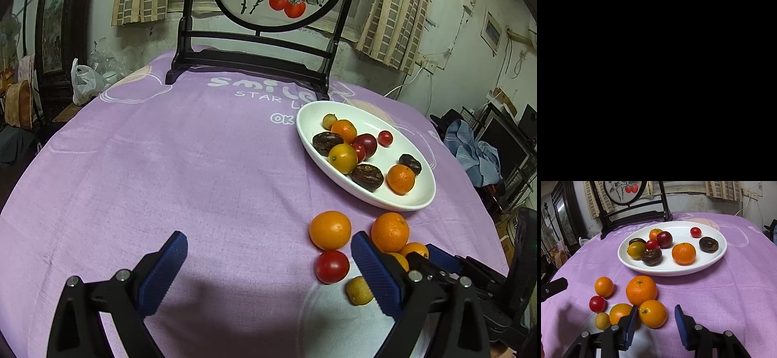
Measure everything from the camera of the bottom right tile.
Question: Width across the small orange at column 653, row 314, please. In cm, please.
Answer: Probably around 3.4 centimeters.

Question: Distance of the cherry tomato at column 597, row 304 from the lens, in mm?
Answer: The depth is 147 millimeters.

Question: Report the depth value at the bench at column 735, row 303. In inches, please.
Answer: Its depth is about 4.6 inches.

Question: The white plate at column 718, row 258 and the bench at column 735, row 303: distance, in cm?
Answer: It's about 7.2 centimeters.

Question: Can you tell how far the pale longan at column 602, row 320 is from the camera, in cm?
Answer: 12.7 centimeters, roughly.

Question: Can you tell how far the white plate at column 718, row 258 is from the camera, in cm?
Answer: 14.0 centimeters, roughly.

